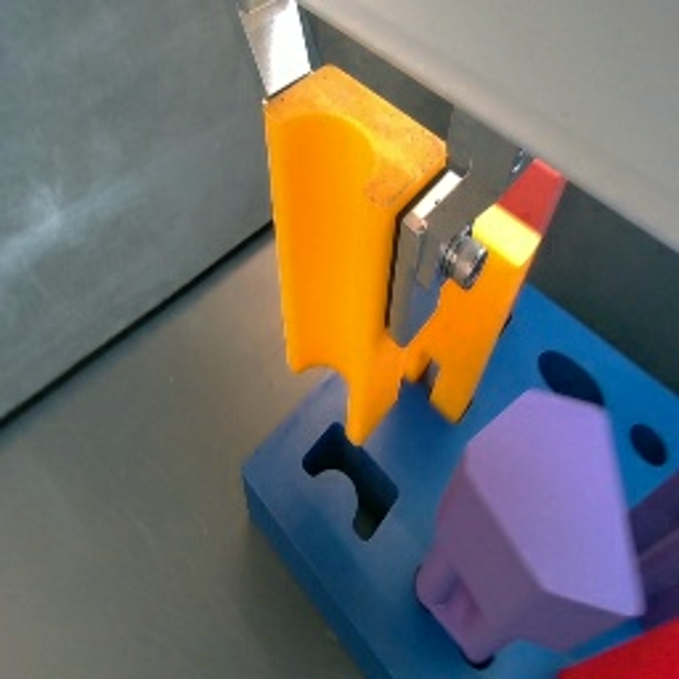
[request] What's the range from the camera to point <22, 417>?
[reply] 29.7 cm
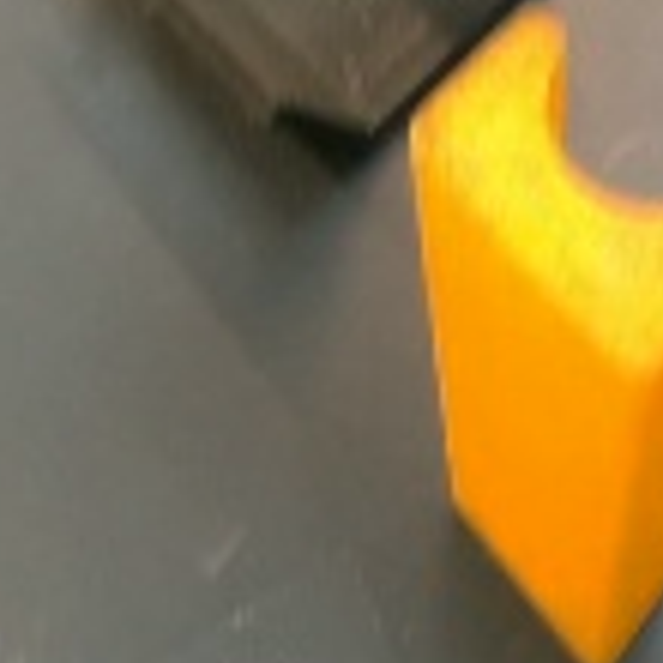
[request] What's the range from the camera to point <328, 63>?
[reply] 28.0 cm
